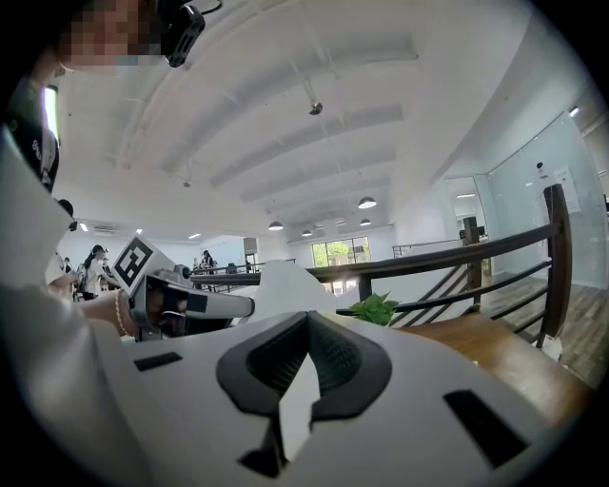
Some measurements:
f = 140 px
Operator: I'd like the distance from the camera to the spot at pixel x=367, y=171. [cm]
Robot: 401.5 centimeters
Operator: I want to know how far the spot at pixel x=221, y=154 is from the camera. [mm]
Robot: 2934 millimeters
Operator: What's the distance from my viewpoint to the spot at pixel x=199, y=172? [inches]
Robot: 128.7 inches
